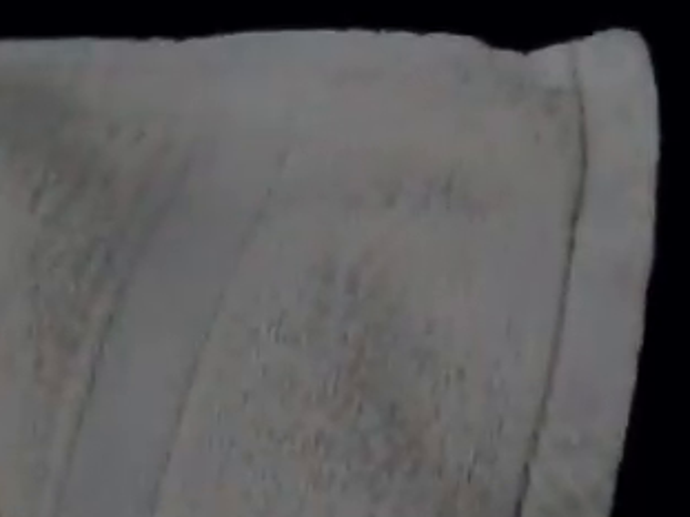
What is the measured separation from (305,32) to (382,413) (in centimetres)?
8.5

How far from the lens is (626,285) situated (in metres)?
0.20

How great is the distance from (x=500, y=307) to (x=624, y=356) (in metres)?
0.02

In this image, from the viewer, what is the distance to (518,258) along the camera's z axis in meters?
0.20

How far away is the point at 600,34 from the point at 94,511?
0.12m

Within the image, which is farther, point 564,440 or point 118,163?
point 118,163

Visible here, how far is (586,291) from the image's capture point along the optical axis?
0.20 metres

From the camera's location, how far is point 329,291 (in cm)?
20.4

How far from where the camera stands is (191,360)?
0.20 meters

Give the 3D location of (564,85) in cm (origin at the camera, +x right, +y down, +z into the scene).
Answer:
(3.9, -3.2, 21.8)

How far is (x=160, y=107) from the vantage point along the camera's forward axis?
23.9 centimetres

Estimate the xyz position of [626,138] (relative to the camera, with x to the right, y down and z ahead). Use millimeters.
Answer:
(48, -21, 207)

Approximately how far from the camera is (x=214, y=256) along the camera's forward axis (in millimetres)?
212

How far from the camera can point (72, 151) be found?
229 millimetres

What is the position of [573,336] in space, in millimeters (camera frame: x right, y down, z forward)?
(36, 12, 193)

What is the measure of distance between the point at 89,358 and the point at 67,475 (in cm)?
2.1

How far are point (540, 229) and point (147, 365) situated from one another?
70 millimetres

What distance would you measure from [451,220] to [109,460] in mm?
70

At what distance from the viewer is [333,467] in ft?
0.62
